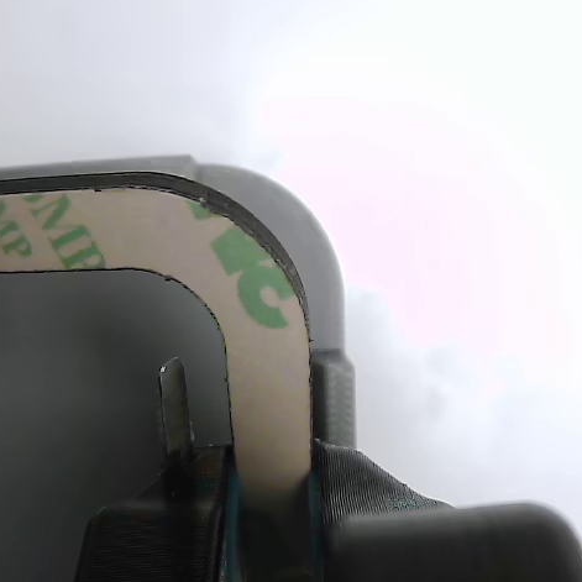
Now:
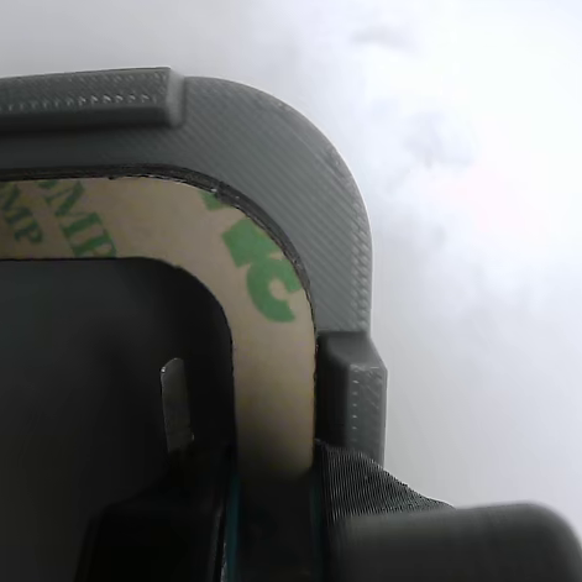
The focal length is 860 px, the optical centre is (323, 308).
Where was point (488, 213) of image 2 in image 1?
[443, 269]
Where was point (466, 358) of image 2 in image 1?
[432, 389]
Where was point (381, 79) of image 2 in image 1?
[351, 166]
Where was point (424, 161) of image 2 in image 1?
[388, 230]
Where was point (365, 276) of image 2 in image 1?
[337, 307]
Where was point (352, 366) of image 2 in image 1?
[328, 366]
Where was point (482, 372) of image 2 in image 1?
[446, 400]
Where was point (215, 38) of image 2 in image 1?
[219, 138]
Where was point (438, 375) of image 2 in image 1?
[409, 403]
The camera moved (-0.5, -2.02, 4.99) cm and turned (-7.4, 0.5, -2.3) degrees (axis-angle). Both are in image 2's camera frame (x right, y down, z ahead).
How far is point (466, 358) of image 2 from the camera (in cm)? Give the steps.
In image 1: (432, 389)
Lens distortion: small
Without the rotation = (432, 389) rotated by (7.4, -0.5, 2.3) degrees = (423, 282)
Disparity in y = 282 − 358 = -76 px
Pixels from centre = 282 − 308 = -26 px
Depth = (focal length × move down − pixels from centre × move ahead) ÷ disparity = (860 × (-2.02) − (-26) × 4.99) ÷ (-76) = (-1737.2 − (-129.74)) ÷ (-76) = -1607.46 ÷ (-76) = 21.2 cm
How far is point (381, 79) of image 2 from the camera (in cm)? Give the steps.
In image 1: (351, 166)
Lens distortion: too large to triangulate
Depth by eye ≈ 19.7 cm
